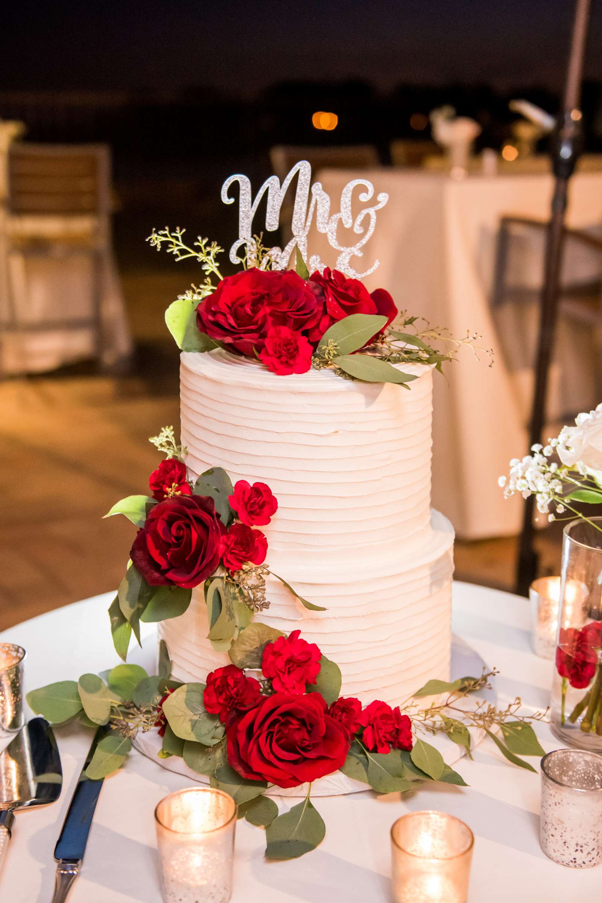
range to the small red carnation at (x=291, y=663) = 103.5 cm
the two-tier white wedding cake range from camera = 108.0 cm
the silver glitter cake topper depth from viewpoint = 116.5 cm
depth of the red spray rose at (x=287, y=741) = 100.9 cm
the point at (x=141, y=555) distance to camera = 103.2 cm
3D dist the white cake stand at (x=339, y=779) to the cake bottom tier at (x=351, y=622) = 11.8 cm
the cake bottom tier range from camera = 108.9 cm
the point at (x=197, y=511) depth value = 102.5 cm
